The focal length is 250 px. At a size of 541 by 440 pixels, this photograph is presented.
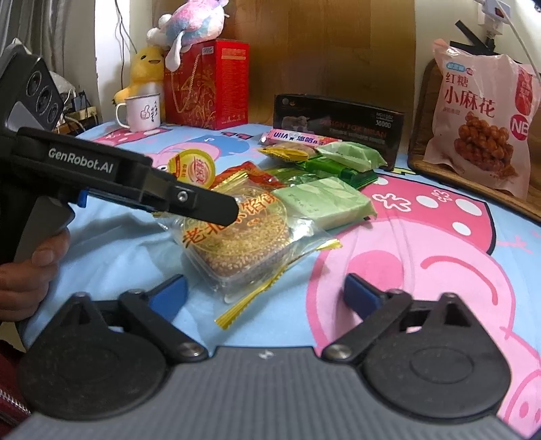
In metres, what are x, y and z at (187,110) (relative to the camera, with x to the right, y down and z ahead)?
(-0.176, -0.246, 0.527)

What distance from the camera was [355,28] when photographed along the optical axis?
357mm

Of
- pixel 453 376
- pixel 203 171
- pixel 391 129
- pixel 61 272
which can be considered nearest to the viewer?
pixel 453 376

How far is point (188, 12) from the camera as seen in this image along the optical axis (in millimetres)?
391

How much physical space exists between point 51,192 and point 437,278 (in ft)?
0.844

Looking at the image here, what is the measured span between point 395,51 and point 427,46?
2.73 inches

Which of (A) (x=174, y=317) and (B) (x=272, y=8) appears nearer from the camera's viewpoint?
(A) (x=174, y=317)

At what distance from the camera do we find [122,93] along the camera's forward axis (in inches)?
20.57

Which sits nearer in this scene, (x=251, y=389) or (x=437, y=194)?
(x=251, y=389)

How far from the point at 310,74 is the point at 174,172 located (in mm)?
384

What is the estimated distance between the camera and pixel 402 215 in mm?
216

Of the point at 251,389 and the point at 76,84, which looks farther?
the point at 76,84

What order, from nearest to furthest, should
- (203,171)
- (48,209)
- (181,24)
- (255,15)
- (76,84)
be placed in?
(48,209) → (203,171) → (181,24) → (255,15) → (76,84)

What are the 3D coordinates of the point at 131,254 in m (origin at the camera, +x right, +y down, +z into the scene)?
(-0.102, 0.029, 0.176)

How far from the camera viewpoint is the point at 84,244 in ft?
0.602

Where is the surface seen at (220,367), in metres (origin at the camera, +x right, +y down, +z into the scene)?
(-0.010, 0.035, 0.050)

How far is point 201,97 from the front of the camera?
1.589 ft

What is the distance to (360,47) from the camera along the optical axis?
0.375 metres

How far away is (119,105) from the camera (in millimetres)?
474

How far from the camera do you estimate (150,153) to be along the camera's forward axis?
1.195 feet

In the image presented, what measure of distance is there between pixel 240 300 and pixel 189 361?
0.082m

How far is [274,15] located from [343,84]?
22.3 centimetres

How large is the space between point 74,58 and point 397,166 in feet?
3.758
